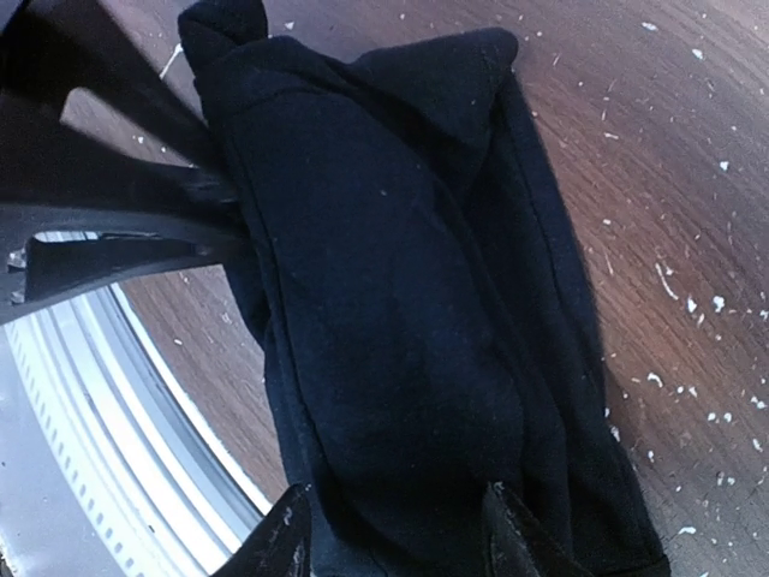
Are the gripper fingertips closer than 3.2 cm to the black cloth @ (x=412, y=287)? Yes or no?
no
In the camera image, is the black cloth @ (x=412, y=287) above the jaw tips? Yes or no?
yes
